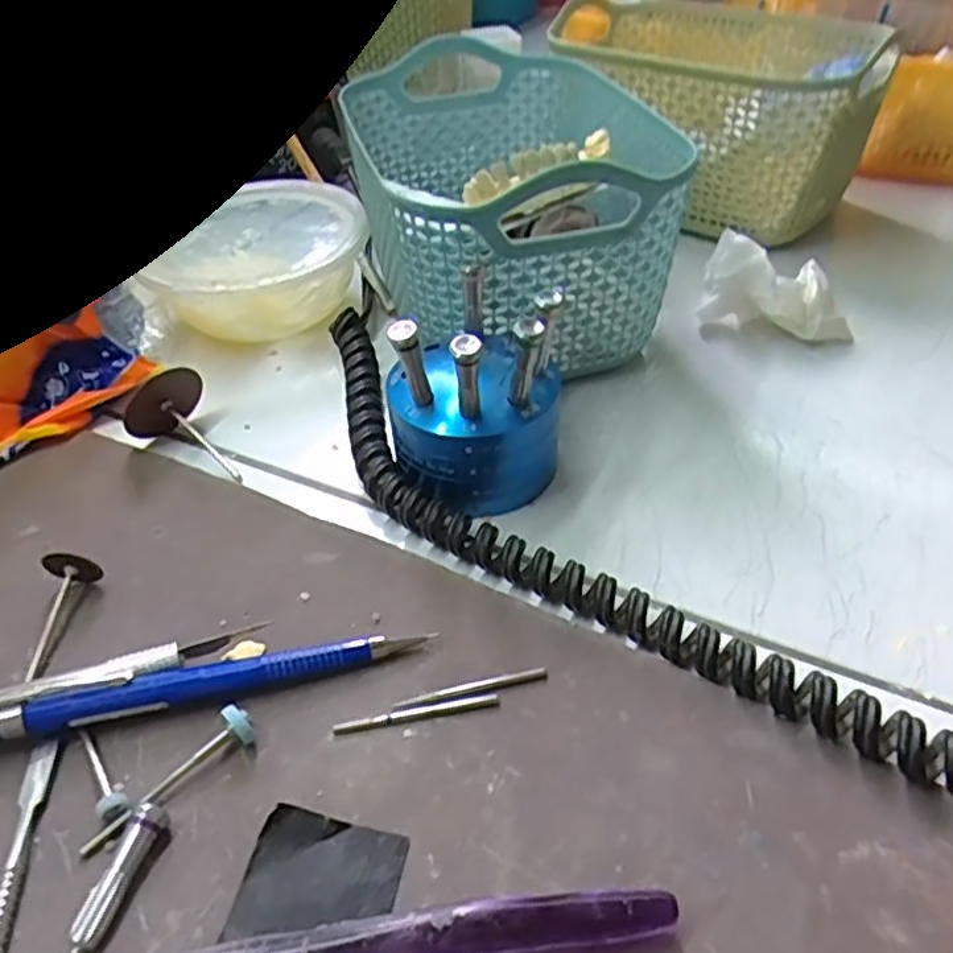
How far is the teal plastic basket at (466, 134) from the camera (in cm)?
33.8
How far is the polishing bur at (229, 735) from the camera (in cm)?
19.1
